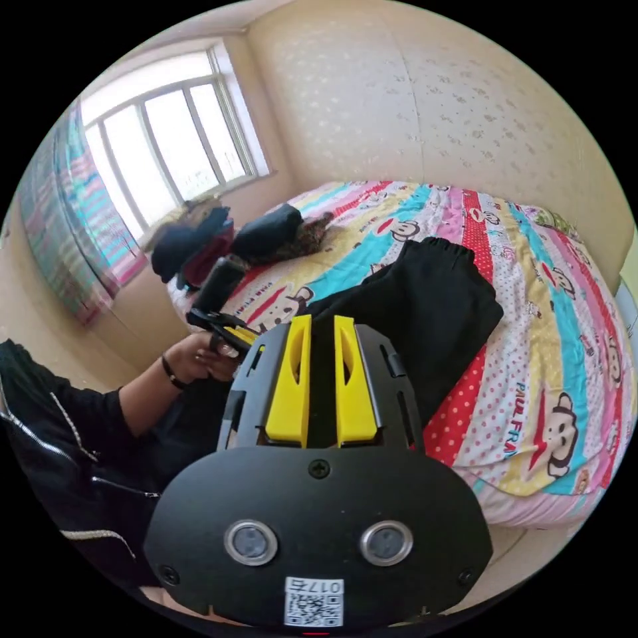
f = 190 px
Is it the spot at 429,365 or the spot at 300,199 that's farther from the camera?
The spot at 300,199.
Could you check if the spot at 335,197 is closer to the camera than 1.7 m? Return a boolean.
True
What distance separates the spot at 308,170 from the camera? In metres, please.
1.723 m.
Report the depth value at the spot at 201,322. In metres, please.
0.257 m.
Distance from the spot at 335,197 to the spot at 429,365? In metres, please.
1.455 m.
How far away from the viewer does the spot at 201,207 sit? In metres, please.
0.555 m.
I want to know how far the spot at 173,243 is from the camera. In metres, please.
0.515 m.
